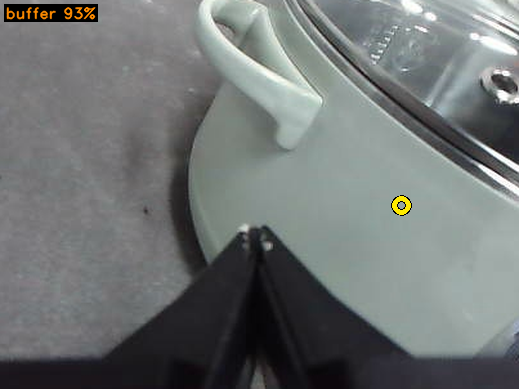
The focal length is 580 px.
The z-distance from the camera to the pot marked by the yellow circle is 18.6 cm.
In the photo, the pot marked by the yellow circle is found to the right of the gripper.
